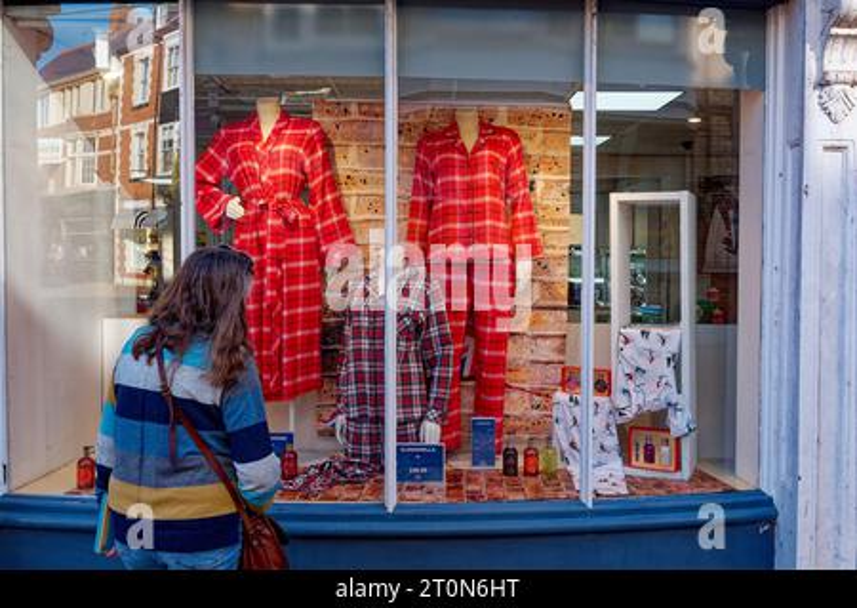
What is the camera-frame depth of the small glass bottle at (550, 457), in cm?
423.8
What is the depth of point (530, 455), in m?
4.188
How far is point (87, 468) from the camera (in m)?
3.912
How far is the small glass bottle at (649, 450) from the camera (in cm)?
419.9
